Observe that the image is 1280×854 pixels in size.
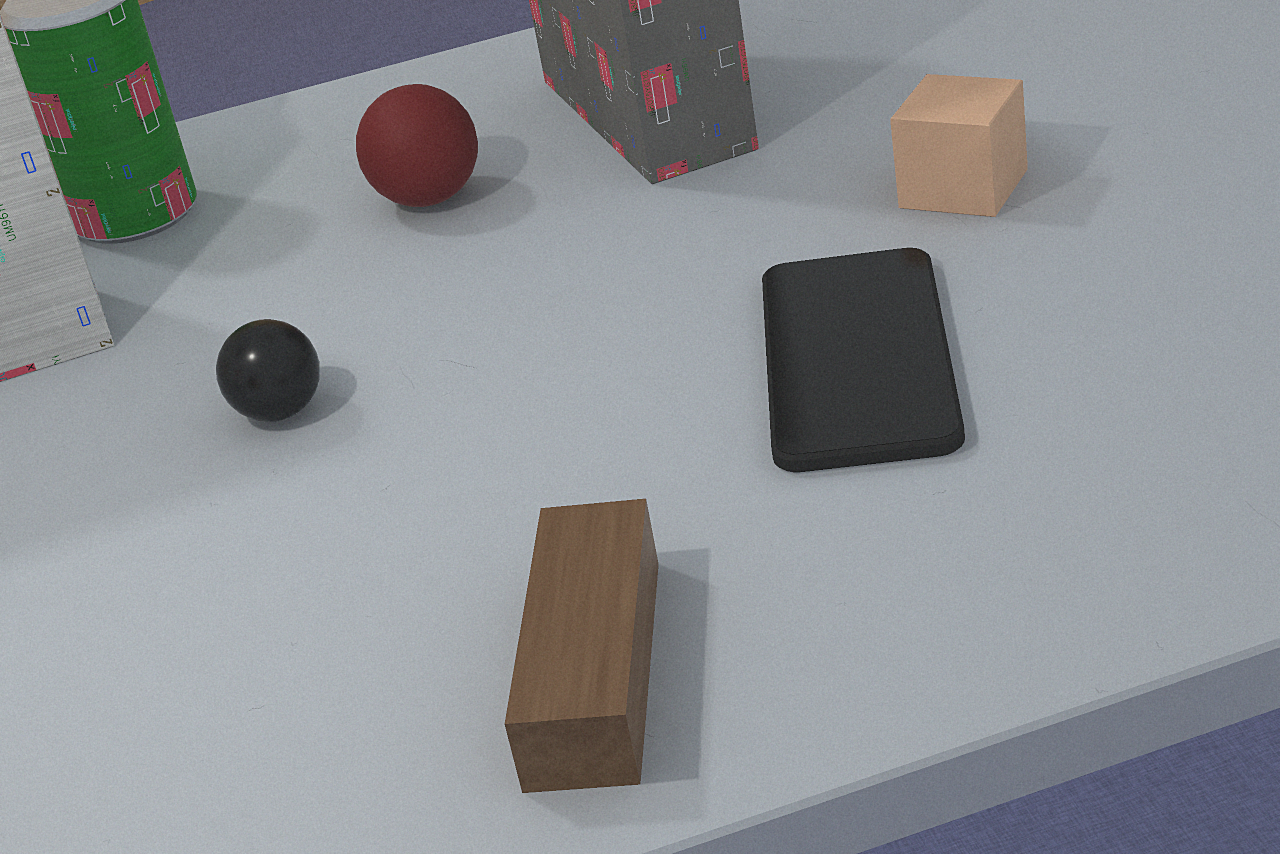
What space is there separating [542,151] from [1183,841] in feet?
3.006

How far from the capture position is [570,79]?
1.051 metres

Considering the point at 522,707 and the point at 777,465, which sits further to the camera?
the point at 777,465

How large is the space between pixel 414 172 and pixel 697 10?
0.154 metres

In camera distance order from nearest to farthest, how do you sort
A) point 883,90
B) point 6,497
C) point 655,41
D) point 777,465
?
point 777,465
point 6,497
point 655,41
point 883,90

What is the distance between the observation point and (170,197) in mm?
1014

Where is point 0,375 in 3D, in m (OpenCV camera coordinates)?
(-0.290, -0.023, 0.914)

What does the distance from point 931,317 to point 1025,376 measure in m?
0.051

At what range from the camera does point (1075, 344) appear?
804 millimetres

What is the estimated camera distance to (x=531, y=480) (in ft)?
2.573

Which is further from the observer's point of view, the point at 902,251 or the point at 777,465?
the point at 902,251

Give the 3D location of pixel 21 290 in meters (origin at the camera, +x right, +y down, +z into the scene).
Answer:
(-0.275, -0.061, 0.899)

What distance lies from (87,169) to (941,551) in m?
0.501

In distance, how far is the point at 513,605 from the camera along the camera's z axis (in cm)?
72.0

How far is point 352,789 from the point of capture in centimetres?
65.3

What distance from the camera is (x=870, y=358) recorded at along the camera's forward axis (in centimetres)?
80.4

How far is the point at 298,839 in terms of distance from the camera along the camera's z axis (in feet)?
2.092

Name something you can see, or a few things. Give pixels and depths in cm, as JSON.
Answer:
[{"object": "ball", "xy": [416, 145], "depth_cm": 95.8}]
